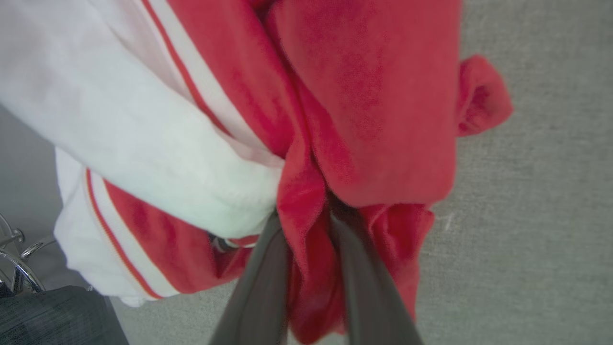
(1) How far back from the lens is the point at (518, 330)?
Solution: about 3.5 inches
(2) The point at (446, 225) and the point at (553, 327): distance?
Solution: about 2.5 inches
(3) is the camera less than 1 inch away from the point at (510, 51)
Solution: nope
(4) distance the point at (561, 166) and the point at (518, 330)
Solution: about 2.7 inches
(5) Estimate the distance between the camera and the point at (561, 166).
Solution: about 2.7 inches
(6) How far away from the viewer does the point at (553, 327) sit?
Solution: about 3.4 inches
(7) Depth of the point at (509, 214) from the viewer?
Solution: about 3.0 inches
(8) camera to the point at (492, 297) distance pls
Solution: about 3.4 inches
